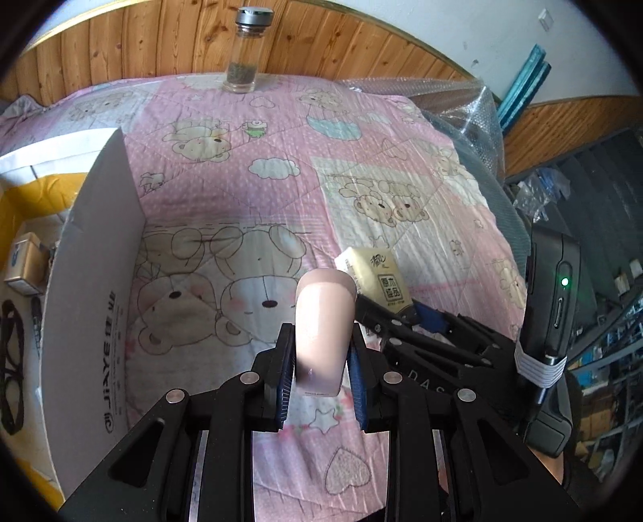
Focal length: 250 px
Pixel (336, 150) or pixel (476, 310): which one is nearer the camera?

pixel (476, 310)

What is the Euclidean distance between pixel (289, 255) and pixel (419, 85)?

approximately 732 mm

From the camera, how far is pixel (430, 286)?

approximately 304 mm

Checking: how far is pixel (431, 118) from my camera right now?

approximately 606 mm

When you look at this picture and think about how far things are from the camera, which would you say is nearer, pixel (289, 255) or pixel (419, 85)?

pixel (289, 255)

